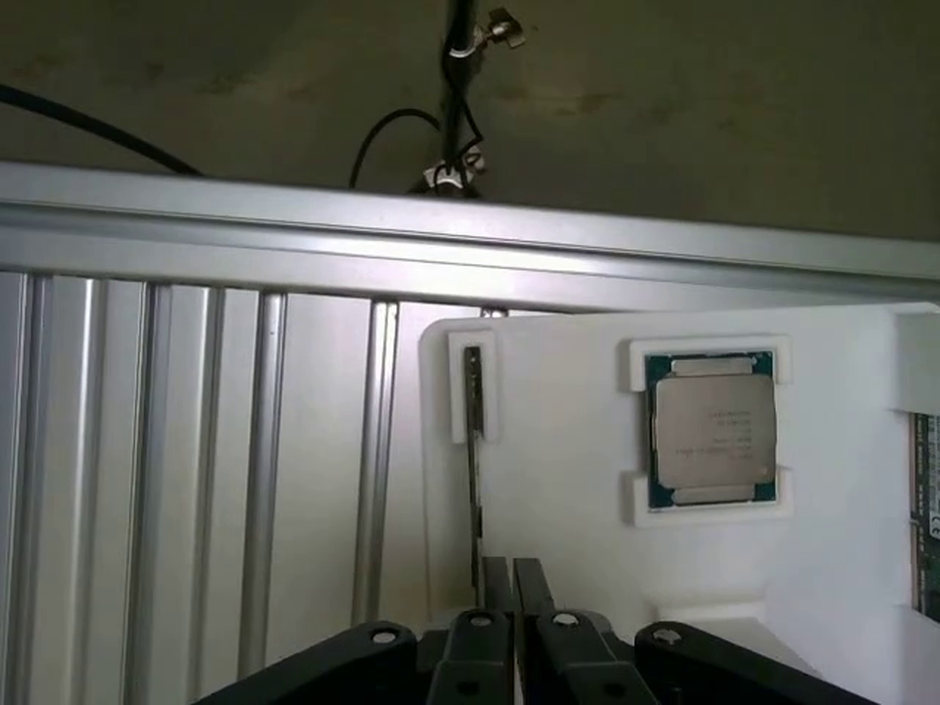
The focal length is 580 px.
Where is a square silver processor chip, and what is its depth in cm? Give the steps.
Position in the image: (716, 422)
Endpoints: (713, 376), (717, 501)
Size in pixels = √((717 - 713)² + (501 - 376)²) = 125 px
Real size ≈ 4.3 cm
Depth = focal length × real size / size in pixels = 580 × 4.3 / 125 = 20.0 cm
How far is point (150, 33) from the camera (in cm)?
102.7
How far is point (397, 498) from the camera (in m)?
0.21
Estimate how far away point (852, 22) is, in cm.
112.5
